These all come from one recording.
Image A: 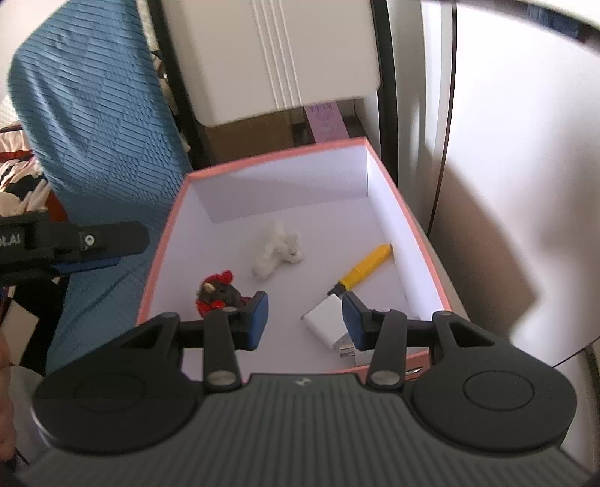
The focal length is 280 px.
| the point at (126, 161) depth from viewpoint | 409 mm |
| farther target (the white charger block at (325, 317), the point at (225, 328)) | the white charger block at (325, 317) |
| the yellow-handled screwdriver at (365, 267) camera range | 358 mm |
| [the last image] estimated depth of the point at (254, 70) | 353 mm |
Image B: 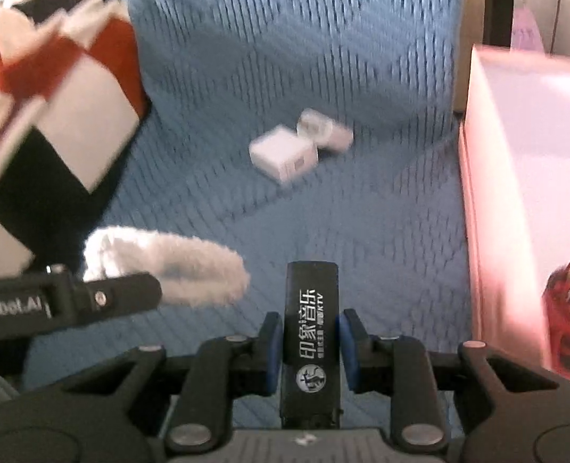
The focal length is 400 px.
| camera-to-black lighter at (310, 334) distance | 121 mm |
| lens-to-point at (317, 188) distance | 392 mm |
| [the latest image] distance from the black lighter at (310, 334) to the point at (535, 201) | 291 mm |
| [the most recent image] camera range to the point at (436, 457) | 50 mm |
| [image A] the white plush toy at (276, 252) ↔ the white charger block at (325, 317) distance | 124 mm |
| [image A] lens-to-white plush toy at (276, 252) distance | 396 mm |
